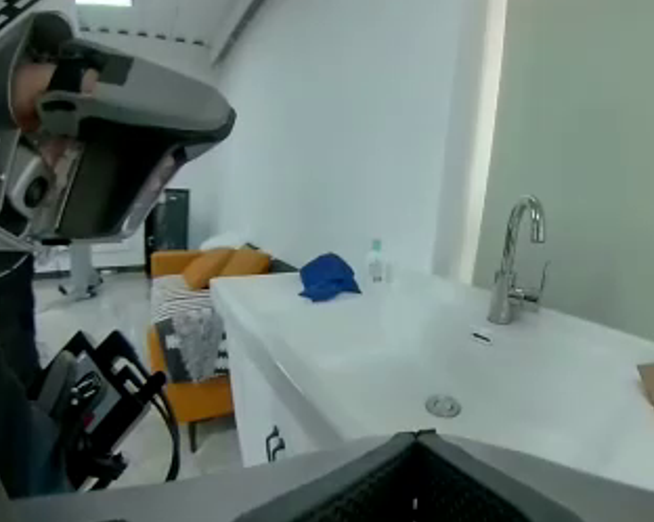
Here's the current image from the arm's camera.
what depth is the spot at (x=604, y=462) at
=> 0.202m
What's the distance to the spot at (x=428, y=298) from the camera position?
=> 0.747m
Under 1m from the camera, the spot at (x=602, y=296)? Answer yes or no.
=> yes
